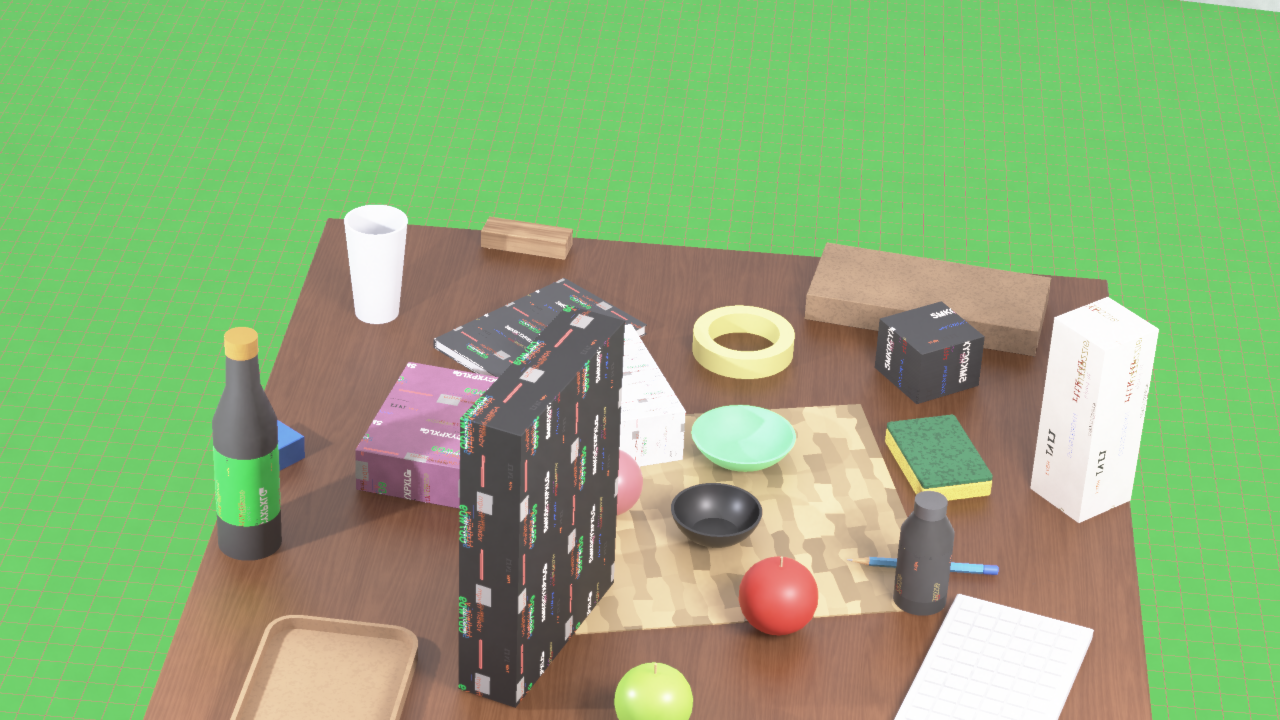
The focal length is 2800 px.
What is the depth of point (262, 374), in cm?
417.2
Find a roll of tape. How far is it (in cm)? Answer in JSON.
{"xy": [741, 359], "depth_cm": 291.2}
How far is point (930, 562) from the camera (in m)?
2.56
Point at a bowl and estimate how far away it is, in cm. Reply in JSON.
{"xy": [716, 514], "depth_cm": 270.6}
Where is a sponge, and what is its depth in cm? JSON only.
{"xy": [938, 457], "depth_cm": 277.4}
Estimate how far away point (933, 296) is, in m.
3.02
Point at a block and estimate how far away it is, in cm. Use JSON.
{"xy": [526, 238], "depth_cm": 311.0}
